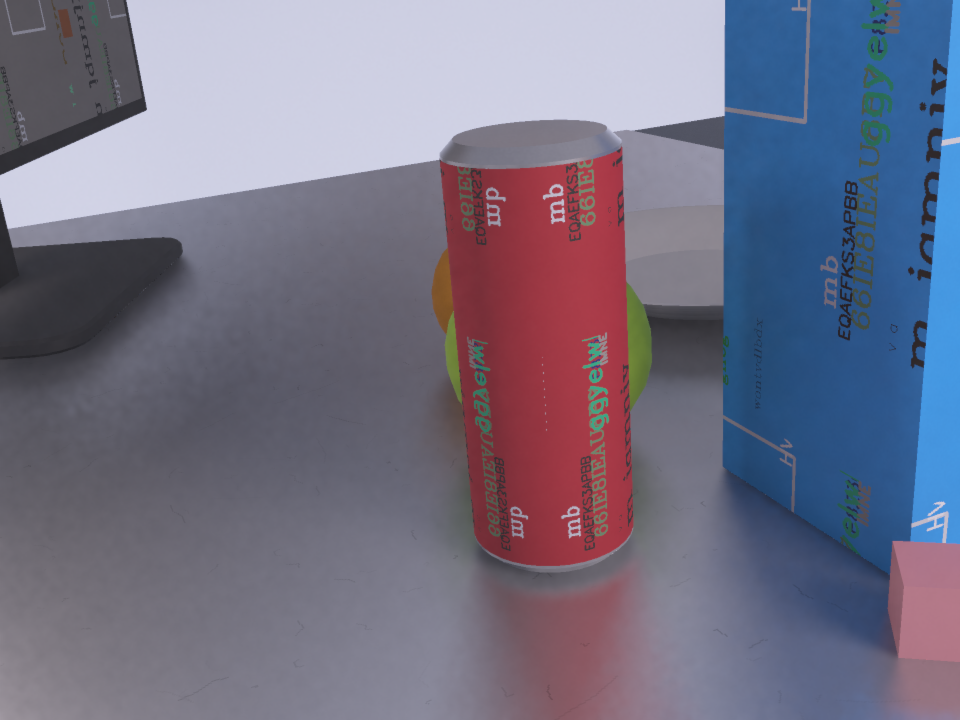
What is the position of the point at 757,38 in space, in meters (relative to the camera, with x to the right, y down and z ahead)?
(0.084, -0.097, 0.318)

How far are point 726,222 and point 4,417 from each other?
1.119 feet

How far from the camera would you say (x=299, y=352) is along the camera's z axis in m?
0.540

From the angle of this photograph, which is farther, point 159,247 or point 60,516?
point 159,247

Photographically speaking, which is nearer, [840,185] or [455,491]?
[840,185]

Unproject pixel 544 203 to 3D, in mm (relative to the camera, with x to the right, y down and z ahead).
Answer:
(17, -42, 285)

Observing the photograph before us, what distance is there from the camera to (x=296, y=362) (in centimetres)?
52.7

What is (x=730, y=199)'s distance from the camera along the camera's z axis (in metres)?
0.348

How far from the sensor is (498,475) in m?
0.321

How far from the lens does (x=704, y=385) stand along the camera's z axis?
460 mm

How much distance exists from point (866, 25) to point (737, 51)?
56 mm

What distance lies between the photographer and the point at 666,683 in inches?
10.95

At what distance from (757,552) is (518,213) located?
0.445 feet

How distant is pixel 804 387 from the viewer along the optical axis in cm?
33.3

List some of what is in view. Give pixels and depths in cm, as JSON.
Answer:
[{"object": "can", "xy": [542, 338], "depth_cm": 29.9}]

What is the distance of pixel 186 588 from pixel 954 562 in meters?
0.230

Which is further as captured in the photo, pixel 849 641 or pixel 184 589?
pixel 184 589

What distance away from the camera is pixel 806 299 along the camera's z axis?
32.3 cm
